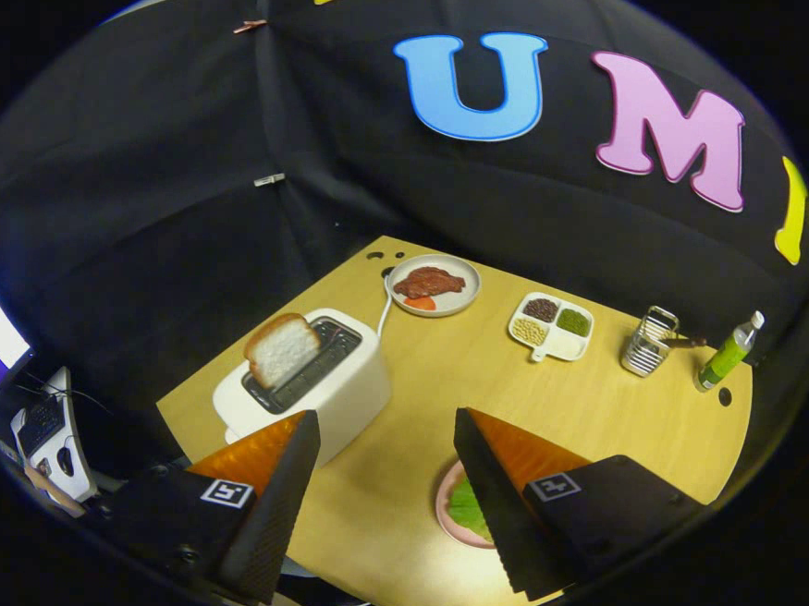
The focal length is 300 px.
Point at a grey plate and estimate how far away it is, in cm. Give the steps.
Position in the image: (459, 298)
Opposite edges: (385, 285), (480, 285)
Size in the image = 480 - 385 = 95 px
Real size: about 20.6 cm
Distance from the camera = focal length * real size / size in the image = 300 * 20.6 / 95 = 65.1 cm
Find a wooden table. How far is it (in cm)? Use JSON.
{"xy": [620, 414], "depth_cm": 34.2}
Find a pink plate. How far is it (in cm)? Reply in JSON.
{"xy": [444, 518], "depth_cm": 26.2}
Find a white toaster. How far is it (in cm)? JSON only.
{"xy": [343, 385], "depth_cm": 30.3}
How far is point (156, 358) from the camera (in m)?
0.707
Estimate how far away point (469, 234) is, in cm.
71.4
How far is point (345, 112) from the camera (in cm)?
65.7
